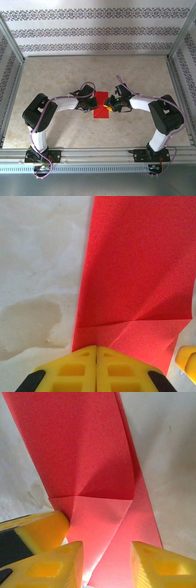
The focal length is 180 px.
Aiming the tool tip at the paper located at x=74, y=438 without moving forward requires 0.019 metres to the left and 0.050 metres up.
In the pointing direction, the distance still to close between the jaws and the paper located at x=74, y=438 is 0.035 metres.
